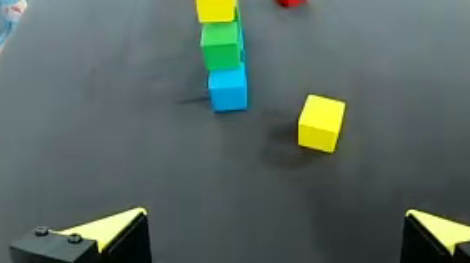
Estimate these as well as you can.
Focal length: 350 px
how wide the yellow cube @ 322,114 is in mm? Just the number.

33

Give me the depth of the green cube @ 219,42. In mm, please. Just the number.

285

